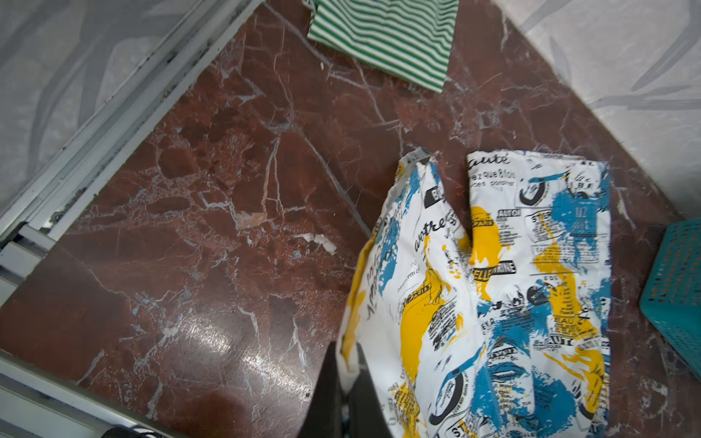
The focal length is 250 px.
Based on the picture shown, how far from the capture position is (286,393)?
285 mm

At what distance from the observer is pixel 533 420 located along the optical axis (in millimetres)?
334

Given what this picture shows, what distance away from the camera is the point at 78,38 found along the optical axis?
23.9 cm

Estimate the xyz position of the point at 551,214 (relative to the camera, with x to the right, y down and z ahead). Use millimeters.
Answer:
(316, -5, 383)

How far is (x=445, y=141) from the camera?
0.367 meters

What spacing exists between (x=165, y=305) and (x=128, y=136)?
0.172m

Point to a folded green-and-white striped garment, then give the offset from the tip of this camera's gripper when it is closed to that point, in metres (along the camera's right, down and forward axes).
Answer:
[382, 34], offset (0.044, -0.273, 0.223)

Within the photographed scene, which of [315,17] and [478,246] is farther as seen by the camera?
[478,246]

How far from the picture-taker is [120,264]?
0.816 feet

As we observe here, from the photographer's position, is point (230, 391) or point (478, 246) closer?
point (230, 391)

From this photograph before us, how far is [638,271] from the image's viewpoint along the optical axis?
473 mm

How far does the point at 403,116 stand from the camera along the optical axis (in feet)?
1.146

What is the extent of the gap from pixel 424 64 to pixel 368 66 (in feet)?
0.250

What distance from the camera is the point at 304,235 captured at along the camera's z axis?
0.301 metres

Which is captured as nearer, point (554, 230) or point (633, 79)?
point (554, 230)

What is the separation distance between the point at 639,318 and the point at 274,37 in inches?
30.34

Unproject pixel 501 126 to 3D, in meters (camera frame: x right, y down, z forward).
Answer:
(0.248, -0.138, 0.399)

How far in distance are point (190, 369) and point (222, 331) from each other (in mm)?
46
